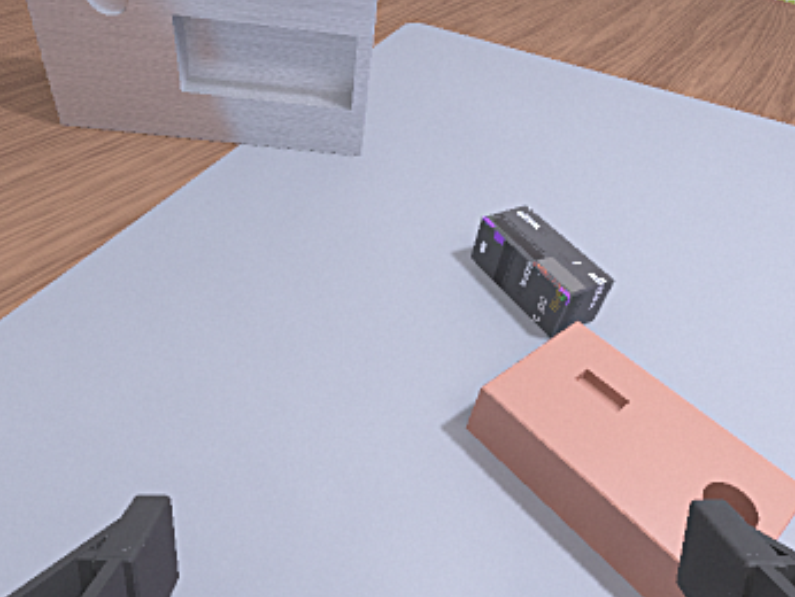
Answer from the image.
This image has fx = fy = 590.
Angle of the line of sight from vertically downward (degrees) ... 47
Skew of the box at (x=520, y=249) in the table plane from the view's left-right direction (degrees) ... 59
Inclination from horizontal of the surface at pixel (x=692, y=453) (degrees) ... 0
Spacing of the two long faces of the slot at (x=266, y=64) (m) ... 0.03
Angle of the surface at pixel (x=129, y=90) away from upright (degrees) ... 0
